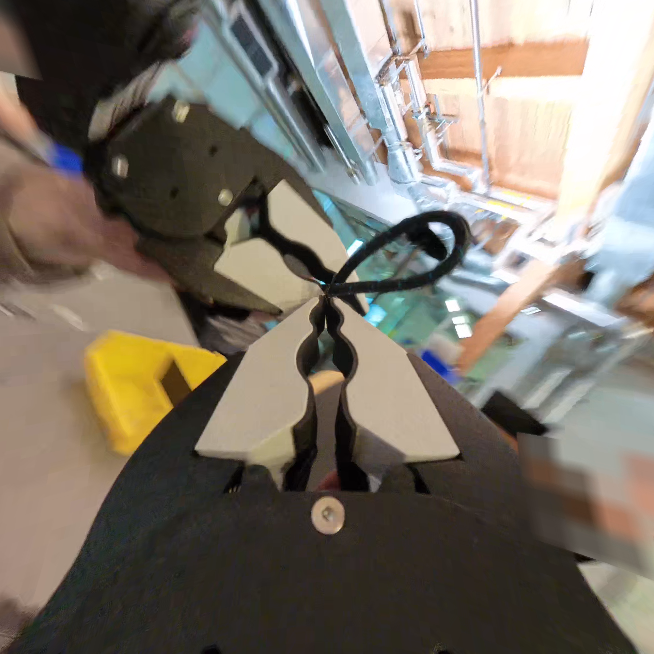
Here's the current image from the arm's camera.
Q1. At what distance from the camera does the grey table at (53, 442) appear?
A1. 40.9 centimetres

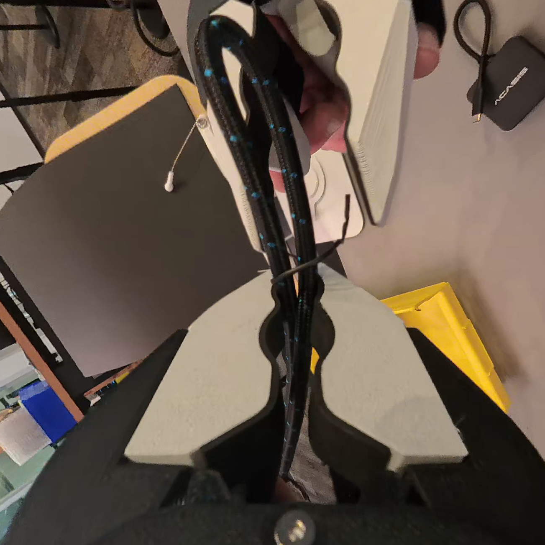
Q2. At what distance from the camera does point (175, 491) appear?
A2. 5.7 centimetres

